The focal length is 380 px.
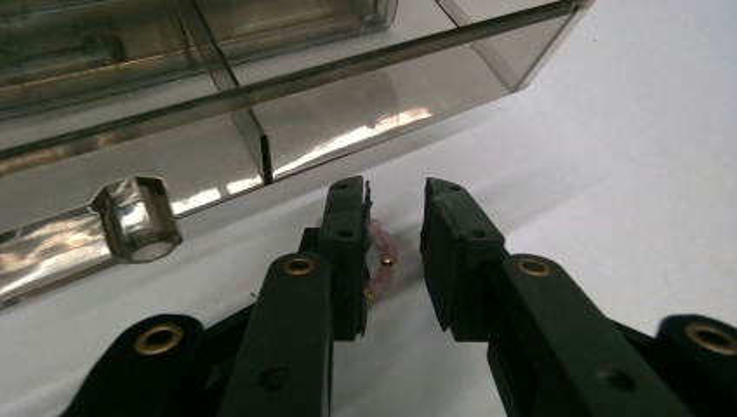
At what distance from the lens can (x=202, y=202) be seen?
2.90 inches

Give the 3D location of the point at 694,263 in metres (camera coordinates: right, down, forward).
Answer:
(0.108, 0.018, 0.124)

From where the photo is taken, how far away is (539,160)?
0.137 m

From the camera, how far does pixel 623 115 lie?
156mm

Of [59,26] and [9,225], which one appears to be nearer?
[9,225]

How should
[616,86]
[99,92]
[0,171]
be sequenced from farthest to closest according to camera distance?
1. [616,86]
2. [99,92]
3. [0,171]

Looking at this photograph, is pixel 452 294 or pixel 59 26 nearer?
pixel 452 294

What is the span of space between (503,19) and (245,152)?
0.054 meters

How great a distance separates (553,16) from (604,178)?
81mm

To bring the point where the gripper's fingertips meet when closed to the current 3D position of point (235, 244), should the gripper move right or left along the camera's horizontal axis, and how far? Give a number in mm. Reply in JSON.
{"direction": "left", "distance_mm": 47}

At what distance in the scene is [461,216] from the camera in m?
0.077

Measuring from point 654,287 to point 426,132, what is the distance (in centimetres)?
8.8

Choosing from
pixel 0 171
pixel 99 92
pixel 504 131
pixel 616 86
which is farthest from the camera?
pixel 616 86

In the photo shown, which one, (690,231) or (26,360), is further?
(690,231)

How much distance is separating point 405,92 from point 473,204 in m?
0.028

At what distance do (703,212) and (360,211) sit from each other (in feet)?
0.440

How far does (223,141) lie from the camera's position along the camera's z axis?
0.060 m

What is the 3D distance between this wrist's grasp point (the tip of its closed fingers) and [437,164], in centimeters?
3.1

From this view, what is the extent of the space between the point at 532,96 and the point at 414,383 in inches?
4.76

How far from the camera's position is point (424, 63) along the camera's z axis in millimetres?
69

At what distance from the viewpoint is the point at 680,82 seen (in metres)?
0.173

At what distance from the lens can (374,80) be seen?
66mm

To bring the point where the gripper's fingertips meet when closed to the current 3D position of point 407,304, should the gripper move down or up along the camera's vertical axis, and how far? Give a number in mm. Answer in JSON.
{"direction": "down", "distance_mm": 19}

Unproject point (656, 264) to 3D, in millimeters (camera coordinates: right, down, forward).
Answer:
(94, 18, 122)

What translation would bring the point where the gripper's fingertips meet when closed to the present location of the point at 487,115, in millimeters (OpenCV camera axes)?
(36, -43, 31)

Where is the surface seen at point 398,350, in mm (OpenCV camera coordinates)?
(8, 37, 98)

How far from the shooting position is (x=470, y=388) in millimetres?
96
